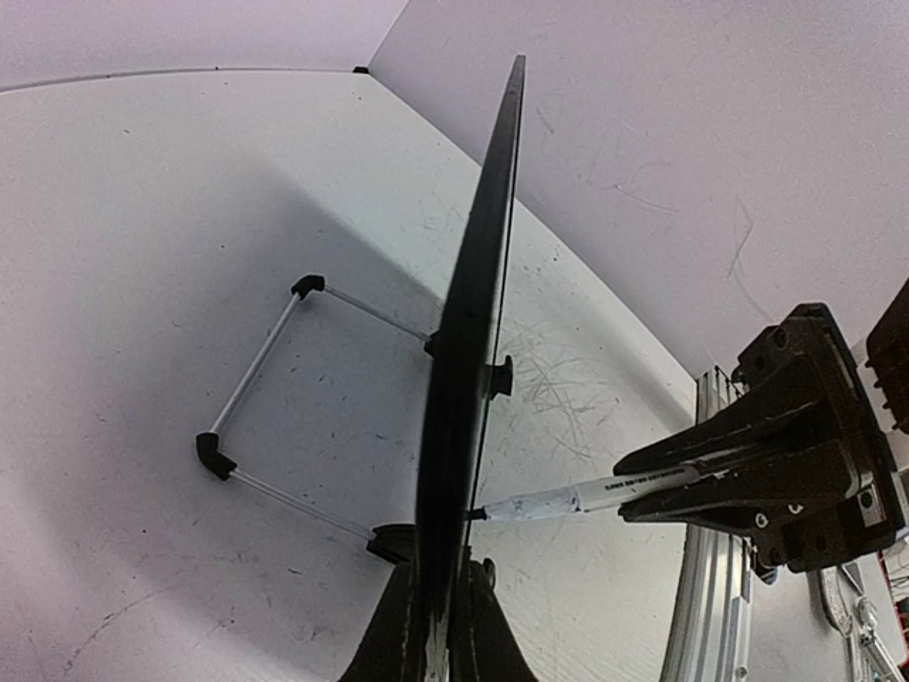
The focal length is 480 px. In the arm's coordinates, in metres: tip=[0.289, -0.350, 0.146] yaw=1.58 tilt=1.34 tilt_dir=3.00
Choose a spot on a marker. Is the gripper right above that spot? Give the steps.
Marker: at (611, 490)
Going straight down, the gripper lands at: (270, 653)
Offset right in the image ~ 0.061 m
Offset up in the image ~ 0.037 m
Image right, in the arm's axes = (cos(yaw), sin(yaw)) = (cos(1.58), sin(1.58)) = (-0.009, 1.000)
Image up, in the arm's axes = (-sin(yaw), cos(yaw)) = (-1.000, -0.009)
Move = offset right * image right + offset up * image up = 0.061 * (-0.009, 1.000) + 0.037 * (-1.000, -0.009) = (-0.038, 0.061) m
New position = tip + move = (0.289, -0.350) + (-0.038, 0.061) = (0.251, -0.289) m
Length of the move = sqrt((-0.038)**2 + 0.061**2) = 0.072 m
Lined up (within 0.02 m)? 0.072 >= 0.02, so no
